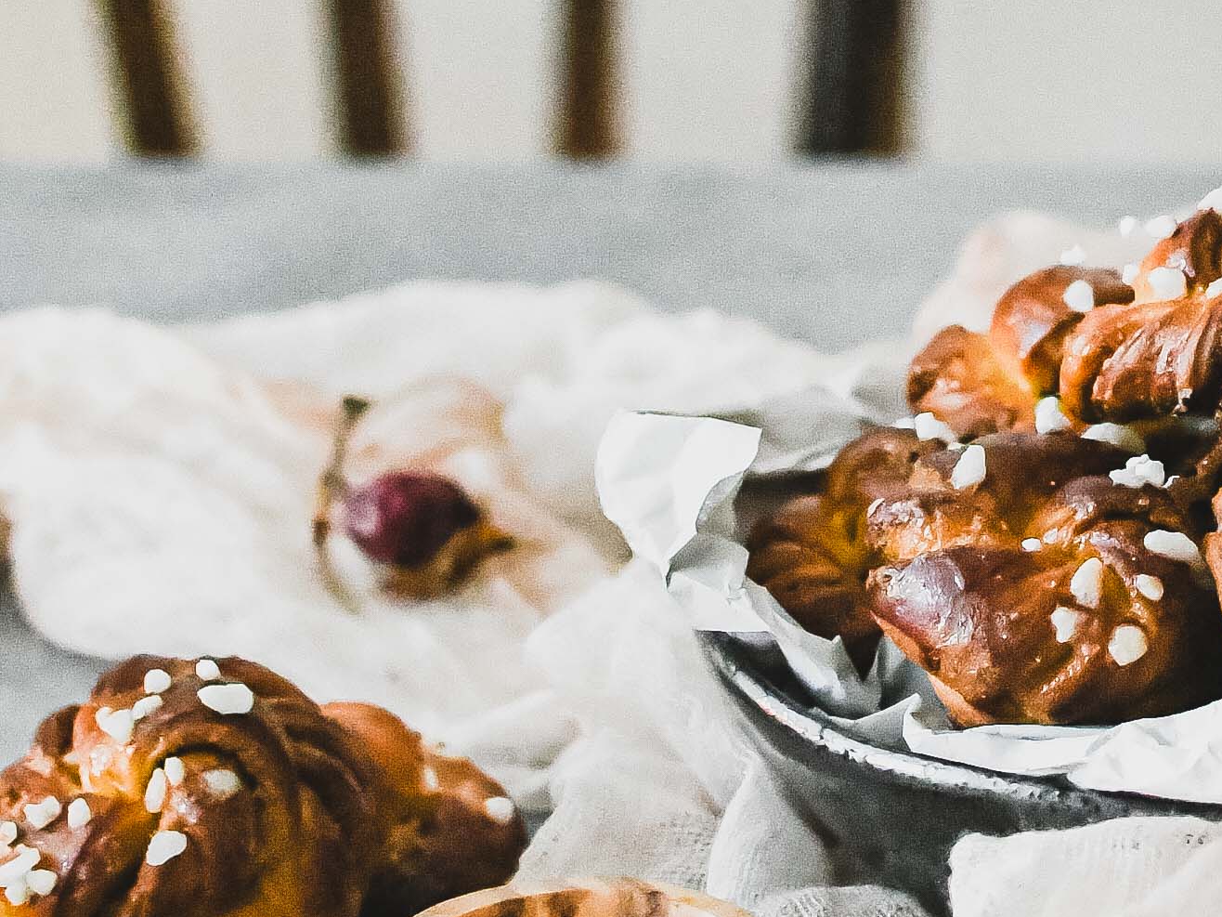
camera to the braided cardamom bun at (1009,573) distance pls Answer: 90.6 centimetres
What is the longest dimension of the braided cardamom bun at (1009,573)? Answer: 8.5 centimetres
